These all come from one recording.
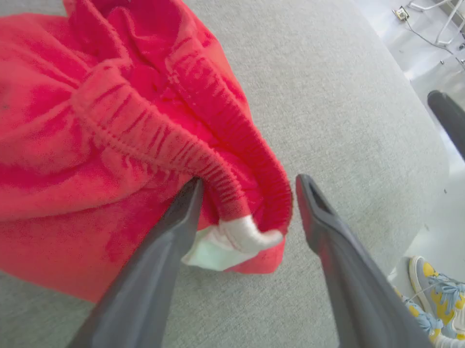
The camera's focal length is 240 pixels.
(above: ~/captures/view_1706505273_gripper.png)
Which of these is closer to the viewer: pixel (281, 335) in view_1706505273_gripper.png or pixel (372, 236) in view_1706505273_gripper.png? pixel (281, 335) in view_1706505273_gripper.png
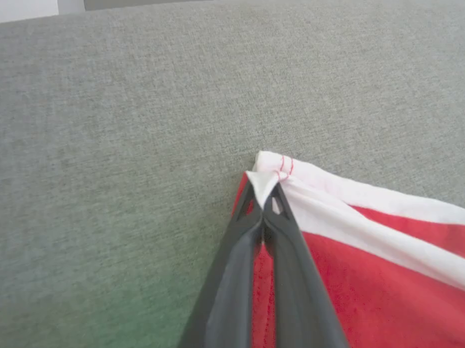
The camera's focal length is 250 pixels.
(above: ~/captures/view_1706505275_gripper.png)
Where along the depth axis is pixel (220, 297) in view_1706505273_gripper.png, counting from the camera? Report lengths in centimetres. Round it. 15
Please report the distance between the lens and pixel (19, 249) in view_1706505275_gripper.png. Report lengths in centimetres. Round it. 10
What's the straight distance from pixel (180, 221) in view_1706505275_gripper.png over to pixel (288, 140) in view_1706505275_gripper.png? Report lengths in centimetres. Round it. 7
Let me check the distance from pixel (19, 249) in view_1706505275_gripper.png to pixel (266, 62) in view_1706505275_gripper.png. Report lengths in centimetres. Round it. 15
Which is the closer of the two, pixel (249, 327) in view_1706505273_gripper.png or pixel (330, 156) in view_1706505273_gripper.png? pixel (249, 327) in view_1706505273_gripper.png
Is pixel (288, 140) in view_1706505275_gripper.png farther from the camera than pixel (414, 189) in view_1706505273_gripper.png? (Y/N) N
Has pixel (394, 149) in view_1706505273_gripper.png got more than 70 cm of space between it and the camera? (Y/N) N
